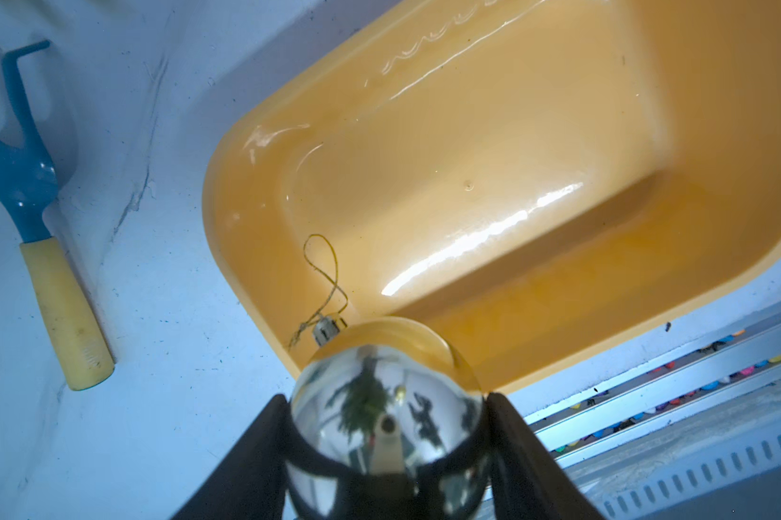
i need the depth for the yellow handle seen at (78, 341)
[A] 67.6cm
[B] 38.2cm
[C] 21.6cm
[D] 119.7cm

[C] 21.6cm

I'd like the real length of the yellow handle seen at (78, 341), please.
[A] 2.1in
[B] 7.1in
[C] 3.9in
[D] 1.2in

[C] 3.9in

